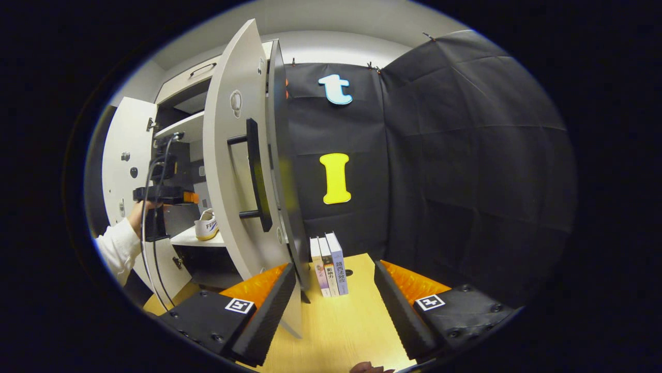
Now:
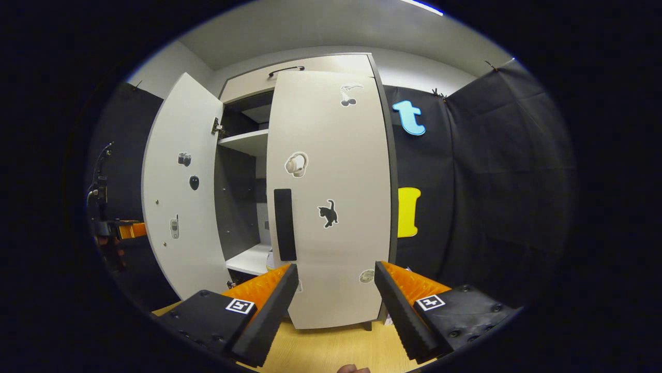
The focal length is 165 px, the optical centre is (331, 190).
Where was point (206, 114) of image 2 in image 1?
[146, 115]
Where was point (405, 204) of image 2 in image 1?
[332, 170]
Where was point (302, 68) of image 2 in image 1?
[214, 64]
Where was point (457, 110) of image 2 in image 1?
[390, 79]
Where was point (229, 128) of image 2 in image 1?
[163, 122]
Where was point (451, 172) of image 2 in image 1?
[383, 138]
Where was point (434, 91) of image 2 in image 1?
[369, 64]
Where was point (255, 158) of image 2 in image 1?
[188, 144]
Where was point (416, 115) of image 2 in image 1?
[343, 86]
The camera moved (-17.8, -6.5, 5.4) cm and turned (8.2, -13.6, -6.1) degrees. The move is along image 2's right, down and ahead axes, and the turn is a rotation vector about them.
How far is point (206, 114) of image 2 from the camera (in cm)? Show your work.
Match in image 1: (146, 115)
Lens distortion: too large to triangulate
Estimated depth ~ 32.6 cm
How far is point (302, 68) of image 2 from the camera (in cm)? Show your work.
Match in image 1: (214, 64)
Lens distortion: too large to triangulate
Estimated depth ~ 35.9 cm
